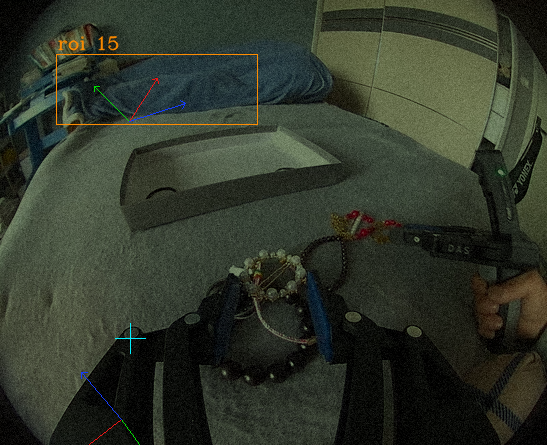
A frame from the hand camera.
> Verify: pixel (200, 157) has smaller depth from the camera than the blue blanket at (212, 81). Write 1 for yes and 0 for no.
1
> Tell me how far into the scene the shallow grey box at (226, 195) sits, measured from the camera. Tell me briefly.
Around 22.9 centimeters.
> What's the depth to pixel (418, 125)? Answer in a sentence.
It's 101.4 centimeters away.
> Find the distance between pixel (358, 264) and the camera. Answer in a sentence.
It's 19.2 centimeters away.
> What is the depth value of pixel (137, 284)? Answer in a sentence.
It's 15.3 centimeters away.
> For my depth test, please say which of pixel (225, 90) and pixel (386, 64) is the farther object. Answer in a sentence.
My answer is pixel (386, 64).
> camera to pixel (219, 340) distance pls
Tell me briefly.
About 7.1 centimeters.
